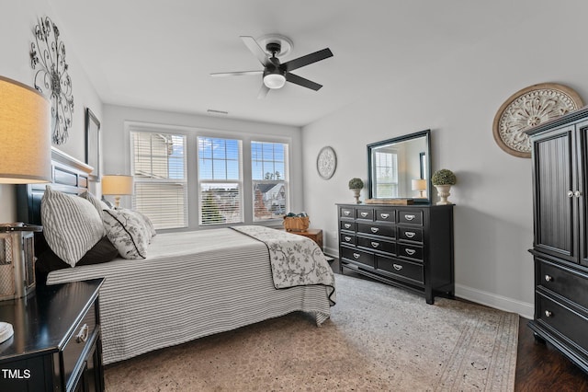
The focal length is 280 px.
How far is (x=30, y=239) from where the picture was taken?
121cm

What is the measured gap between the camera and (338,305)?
108 inches

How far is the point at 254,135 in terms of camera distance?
17.1 feet

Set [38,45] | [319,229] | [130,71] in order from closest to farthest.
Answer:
1. [38,45]
2. [130,71]
3. [319,229]

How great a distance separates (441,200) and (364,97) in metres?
1.92

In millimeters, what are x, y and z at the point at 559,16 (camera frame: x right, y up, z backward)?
(2076, 1402, -2156)

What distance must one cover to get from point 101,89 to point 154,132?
0.98m

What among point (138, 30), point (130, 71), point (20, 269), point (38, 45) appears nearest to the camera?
point (20, 269)

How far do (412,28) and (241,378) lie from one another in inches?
117

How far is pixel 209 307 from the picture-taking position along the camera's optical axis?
6.51 feet

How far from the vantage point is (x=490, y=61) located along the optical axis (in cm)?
261

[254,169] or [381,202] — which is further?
[254,169]

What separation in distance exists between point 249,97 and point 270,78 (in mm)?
1524

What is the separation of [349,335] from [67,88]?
3179 millimetres

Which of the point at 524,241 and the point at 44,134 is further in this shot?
the point at 524,241

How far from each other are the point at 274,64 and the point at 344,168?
2443 millimetres

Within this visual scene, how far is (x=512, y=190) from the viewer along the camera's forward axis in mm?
2484

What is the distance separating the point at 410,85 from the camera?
3.36 m

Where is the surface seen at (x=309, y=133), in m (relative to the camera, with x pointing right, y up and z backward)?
(0.30, 1.22, -5.43)

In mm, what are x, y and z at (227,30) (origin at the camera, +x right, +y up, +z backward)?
(-570, 1411, -2363)

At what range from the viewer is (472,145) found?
2771mm

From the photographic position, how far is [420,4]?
6.86ft

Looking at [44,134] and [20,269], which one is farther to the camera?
[20,269]
